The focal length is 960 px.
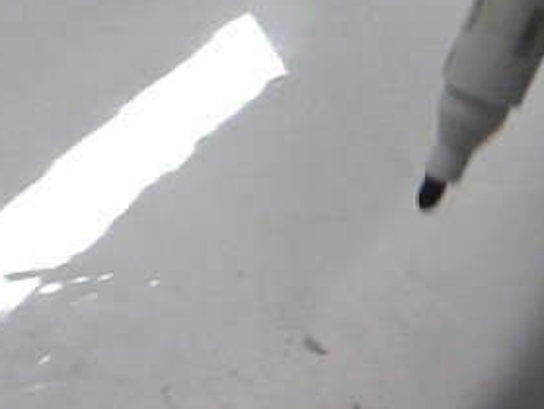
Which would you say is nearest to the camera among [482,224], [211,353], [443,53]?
[211,353]

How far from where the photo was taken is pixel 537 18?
157mm

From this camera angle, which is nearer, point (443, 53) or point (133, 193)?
point (133, 193)

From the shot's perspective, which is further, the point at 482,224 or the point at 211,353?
the point at 482,224

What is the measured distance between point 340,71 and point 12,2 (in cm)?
9.2

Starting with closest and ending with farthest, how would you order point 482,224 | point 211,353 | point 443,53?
point 211,353 < point 482,224 < point 443,53

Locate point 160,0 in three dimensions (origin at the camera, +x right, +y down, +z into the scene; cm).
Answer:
(-3.1, -5.8, 28.1)

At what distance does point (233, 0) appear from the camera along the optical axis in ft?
0.932

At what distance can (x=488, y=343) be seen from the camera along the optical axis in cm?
24.3

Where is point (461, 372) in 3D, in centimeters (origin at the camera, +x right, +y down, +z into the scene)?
(4.8, 4.3, 23.8)

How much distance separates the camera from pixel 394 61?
0.920 ft

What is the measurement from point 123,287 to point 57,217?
25mm

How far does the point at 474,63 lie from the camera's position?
0.162 metres

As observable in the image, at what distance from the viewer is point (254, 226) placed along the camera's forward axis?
252 mm

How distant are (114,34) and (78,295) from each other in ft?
0.255

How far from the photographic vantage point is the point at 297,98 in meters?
0.271

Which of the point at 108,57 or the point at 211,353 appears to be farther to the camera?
the point at 108,57

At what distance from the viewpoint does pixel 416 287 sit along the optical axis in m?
0.248

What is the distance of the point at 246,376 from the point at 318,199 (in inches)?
2.06

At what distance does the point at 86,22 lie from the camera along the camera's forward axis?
0.275 metres

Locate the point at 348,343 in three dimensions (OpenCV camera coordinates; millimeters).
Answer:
(19, 35, 239)

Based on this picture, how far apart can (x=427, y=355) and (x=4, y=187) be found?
0.375 ft

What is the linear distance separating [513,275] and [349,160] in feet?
0.179
